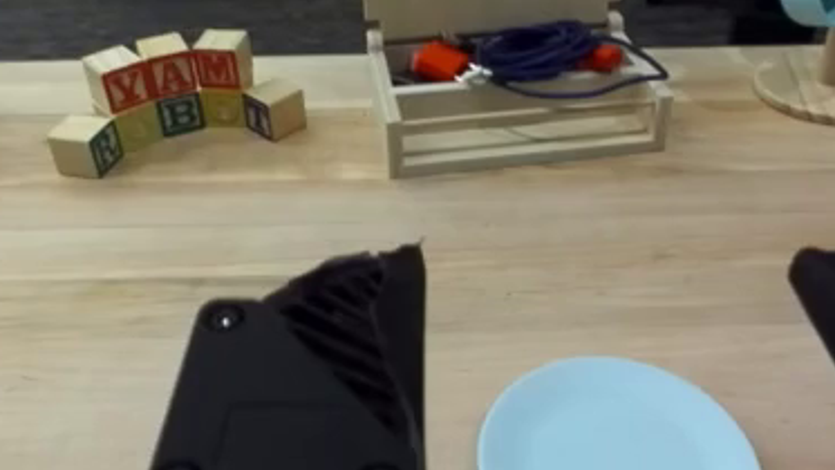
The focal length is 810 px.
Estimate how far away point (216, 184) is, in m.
0.52
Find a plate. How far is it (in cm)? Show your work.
Location: (603, 424)
Edge pixels: (484, 423), (737, 426)
Apparent size = sqrt((737 - 484)^2 + (426 - 423)^2) = 253 px
Actual size: about 10.8 cm
Distance from the camera = focal length * actual size / apparent size = 810 * 10.8 / 253 = 34.6 cm
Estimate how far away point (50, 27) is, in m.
2.66
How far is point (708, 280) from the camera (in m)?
0.44
